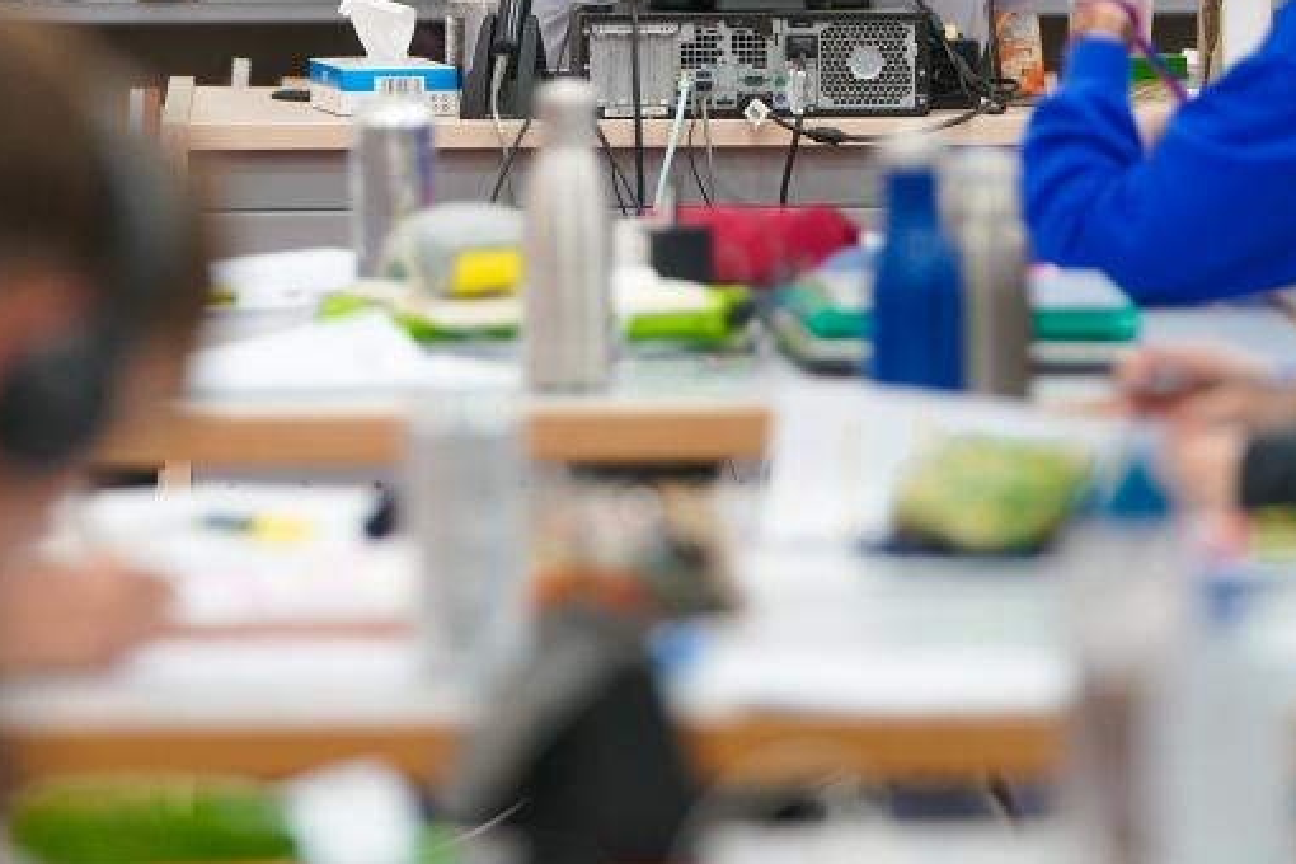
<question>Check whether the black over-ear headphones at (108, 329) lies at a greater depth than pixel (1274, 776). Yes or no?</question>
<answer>yes</answer>
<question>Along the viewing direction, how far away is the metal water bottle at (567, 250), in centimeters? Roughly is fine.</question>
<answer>The estimated depth of the metal water bottle at (567, 250) from the camera is 413 cm.</answer>
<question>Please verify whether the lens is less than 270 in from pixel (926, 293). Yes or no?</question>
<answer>yes</answer>
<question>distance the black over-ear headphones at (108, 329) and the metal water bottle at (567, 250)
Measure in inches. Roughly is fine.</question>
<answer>Straight-line distance, the black over-ear headphones at (108, 329) to the metal water bottle at (567, 250): 39 in.</answer>
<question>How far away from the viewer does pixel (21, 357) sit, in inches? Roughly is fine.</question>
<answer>The distance from the camera to pixel (21, 357) is 124 in.</answer>
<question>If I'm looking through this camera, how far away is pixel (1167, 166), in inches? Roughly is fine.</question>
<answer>Seen from the camera, pixel (1167, 166) lies at a depth of 185 in.</answer>
